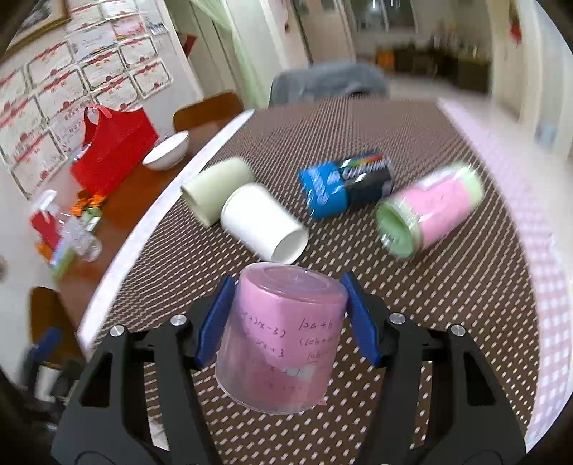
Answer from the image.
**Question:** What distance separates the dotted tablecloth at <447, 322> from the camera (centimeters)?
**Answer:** About 15.2 centimeters.

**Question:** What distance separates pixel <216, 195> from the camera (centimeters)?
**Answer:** About 29.7 centimeters.

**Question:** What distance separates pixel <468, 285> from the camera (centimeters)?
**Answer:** About 16.5 centimeters.

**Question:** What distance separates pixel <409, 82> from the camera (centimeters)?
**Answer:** About 277.8 centimeters.

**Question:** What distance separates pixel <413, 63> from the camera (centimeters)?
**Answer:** About 274.1 centimeters.

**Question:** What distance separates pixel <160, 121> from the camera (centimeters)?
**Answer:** About 105.3 centimeters.

